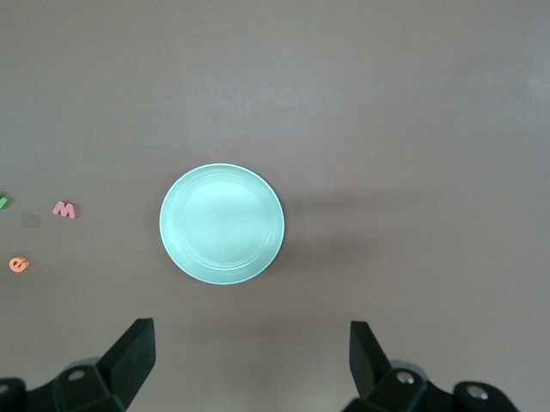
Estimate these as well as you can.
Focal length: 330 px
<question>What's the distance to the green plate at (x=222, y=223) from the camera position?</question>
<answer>0.552 metres</answer>
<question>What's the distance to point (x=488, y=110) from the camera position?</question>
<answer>0.527 metres</answer>
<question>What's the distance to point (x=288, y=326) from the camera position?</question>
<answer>0.588 metres</answer>
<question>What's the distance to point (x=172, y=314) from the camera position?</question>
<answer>0.584 metres</answer>
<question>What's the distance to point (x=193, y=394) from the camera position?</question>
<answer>0.611 metres</answer>
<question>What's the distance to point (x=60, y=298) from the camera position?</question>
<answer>0.578 metres</answer>
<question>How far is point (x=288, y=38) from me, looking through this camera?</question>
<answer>0.506 metres</answer>
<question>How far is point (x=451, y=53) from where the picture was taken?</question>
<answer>0.511 metres</answer>
